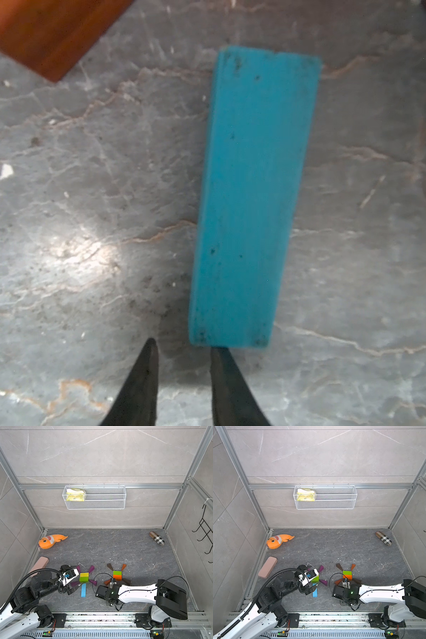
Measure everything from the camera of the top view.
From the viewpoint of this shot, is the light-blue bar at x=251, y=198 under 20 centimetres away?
Yes
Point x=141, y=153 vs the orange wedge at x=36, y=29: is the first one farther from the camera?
Yes
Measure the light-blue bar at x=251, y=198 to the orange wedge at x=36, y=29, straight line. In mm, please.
Around 69 millimetres
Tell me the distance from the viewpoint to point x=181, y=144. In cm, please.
Around 8.4 centimetres
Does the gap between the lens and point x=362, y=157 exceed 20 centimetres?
No
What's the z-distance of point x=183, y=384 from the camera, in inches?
Around 4.2 inches
